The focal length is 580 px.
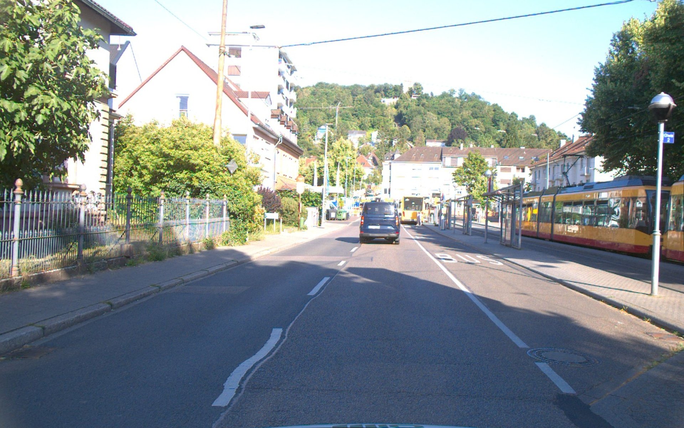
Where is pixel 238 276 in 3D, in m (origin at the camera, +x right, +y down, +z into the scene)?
(-2.63, 1.53, 13.91)

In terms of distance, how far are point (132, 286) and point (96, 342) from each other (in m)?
3.93

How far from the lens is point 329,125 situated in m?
50.7

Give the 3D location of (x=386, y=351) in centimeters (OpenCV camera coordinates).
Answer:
(44, 151, 650)

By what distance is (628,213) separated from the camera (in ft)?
94.5

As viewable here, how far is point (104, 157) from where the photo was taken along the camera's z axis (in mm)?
20105

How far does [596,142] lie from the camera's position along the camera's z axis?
37903 millimetres

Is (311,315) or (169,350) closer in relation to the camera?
(169,350)

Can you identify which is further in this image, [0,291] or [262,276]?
[262,276]

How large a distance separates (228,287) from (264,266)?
4701 mm

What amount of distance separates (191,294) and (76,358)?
441 cm

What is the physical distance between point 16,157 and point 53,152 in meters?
1.62

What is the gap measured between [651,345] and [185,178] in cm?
1847

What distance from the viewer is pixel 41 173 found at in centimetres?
1147

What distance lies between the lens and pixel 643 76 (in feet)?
109

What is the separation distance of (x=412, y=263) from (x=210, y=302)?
8983 millimetres

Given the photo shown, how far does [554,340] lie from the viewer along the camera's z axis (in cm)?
724

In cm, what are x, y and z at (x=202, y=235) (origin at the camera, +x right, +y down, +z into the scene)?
(-474, 77, 1885)

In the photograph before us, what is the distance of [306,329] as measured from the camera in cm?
765

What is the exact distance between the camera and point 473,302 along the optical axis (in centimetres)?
1012

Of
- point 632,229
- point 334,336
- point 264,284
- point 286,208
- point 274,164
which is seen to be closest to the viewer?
point 334,336

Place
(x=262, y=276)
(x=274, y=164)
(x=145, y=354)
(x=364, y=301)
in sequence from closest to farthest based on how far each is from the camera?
(x=145, y=354)
(x=364, y=301)
(x=262, y=276)
(x=274, y=164)

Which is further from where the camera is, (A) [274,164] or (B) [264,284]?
(A) [274,164]
